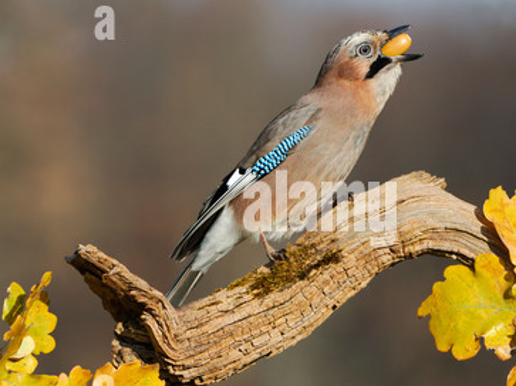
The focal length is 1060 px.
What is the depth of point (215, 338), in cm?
89.3
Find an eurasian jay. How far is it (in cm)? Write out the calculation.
Location: (297, 153)
Edge pixels: (169, 298), (408, 26)
Apparent size = √((408 - 169)² + (298 - 26)²) = 362 px
True size ≈ 38.7 cm
Distance = focal length × true size / apparent size = 1060 × 38.7 / 362 = 113.3 cm
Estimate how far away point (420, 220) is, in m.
0.946
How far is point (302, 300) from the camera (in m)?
0.918
